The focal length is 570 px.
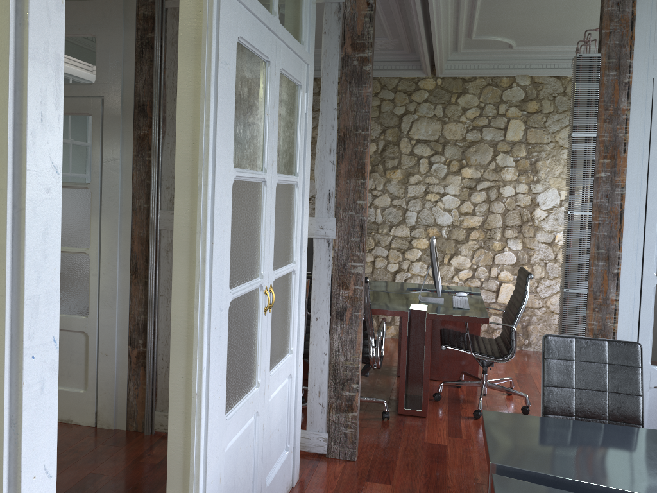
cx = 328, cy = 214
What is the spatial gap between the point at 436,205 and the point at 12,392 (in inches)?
207

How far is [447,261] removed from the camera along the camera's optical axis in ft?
19.5

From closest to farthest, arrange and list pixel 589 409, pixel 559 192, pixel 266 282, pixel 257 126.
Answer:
pixel 257 126
pixel 266 282
pixel 589 409
pixel 559 192

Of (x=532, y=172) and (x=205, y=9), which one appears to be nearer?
(x=205, y=9)

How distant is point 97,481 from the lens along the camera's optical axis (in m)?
2.95

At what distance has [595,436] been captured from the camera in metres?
2.15

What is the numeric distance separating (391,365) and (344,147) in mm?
2622

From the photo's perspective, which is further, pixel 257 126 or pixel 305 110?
pixel 305 110

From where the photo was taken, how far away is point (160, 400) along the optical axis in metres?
3.52

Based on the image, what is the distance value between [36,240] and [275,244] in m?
1.54

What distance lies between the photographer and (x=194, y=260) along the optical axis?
179 cm

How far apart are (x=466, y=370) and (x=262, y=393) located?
109 inches

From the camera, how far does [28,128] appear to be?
0.99m

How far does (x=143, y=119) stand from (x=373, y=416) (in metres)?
2.50

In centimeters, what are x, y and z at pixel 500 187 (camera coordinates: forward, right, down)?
(582, 176, -28)

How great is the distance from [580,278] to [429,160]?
3.21 m

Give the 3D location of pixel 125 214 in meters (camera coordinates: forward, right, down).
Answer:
(3.52, -1.26, 0.00)

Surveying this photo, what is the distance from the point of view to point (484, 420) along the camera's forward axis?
7.44 feet

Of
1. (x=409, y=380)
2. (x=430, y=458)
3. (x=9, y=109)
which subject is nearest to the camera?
(x=9, y=109)

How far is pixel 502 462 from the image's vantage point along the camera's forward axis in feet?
6.27

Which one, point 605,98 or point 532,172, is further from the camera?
point 532,172

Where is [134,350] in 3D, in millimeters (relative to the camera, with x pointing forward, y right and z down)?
(3542, -1210, 848)

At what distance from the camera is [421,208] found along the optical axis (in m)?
5.99
